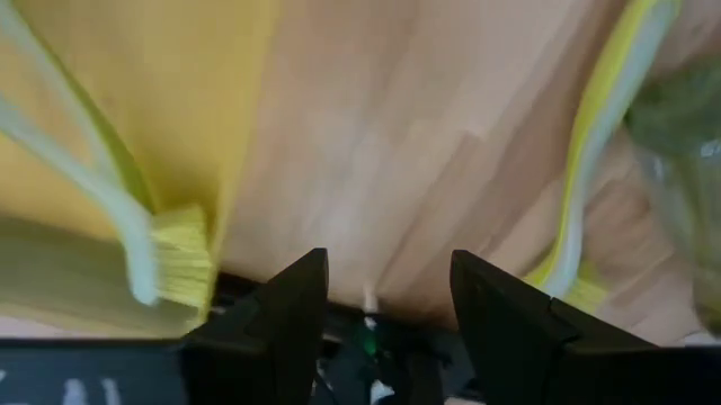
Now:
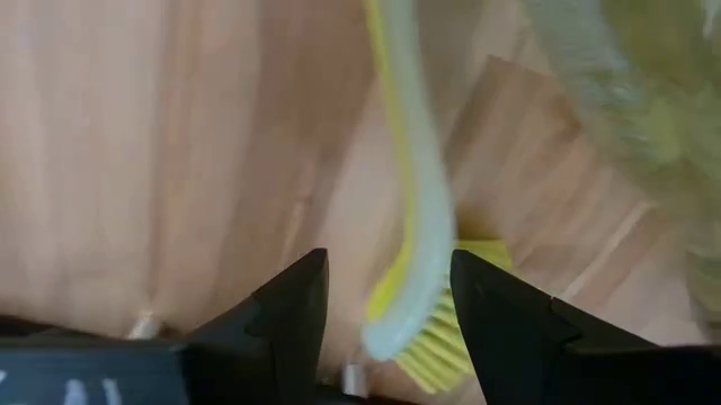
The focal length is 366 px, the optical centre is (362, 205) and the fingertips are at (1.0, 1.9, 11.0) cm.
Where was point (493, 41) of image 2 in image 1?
[615, 173]
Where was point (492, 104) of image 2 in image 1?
[606, 199]
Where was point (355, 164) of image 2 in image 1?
[527, 217]
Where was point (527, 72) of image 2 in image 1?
[629, 186]
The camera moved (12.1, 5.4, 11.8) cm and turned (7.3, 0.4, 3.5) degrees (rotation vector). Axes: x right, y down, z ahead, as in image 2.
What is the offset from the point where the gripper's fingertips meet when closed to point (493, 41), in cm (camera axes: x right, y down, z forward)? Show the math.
Same point in image 1: (615, 173)
Lens distortion: small
Without the rotation = (615, 173) rotated by (-7.3, -0.4, -3.5) degrees = (609, 205)
Parallax in y = 205 - 41 = 164 px
Pixels from centre = 205 - 205 = 0 px
Depth = (focal length * move down - pixels from centre * move ahead) / parallax = (366 * 5.4 - 0 * 11.8) / 164 = (1976.4 - 0) / 164 = 1976.4 / 164 = 12.1 cm
Right of the camera = (x - centre x) * depth / focal length = (493 - 362) * 12.1 / 366 = 4.3 cm
Down from the camera = (y - centre y) * depth / focal length = (41 - 205) * 12.1 / 366 = -5.4 cm
Offset = (right, down, depth) - fingertips = (4.3, -5.4, 12.1) - (1.0, 1.9, 11.0) = (3.3, -7.3, 1.1) cm
Would the fingertips close on that exact spot? no
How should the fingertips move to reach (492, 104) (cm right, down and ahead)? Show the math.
Same point in image 1: (606, 199)
Lens distortion: small
Without the rotation = (606, 199) rotated by (-7.3, -0.4, -3.5) degrees = (604, 231)
Parallax in y = 231 - 104 = 127 px
Pixels from centre = 231 - 205 = 26 px
Depth = (focal length * move down - pixels from centre * move ahead) / parallax = (366 * 5.4 - 26 * 11.8) / 127 = (1976.4 - 306.8) / 127 = 1669.6 / 127 = 13.1 cm
Right of the camera = (x - centre x) * depth / focal length = (492 - 362) * 13.1 / 366 = 4.7 cm
Down from the camera = (y - centre y) * depth / focal length = (104 - 205) * 13.1 / 366 = -3.6 cm
Offset = (right, down, depth) - fingertips = (4.7, -3.6, 13.1) - (1.0, 1.9, 11.0) = (3.7, -5.5, 2.1) cm
Would the fingertips close on that exact spot? no
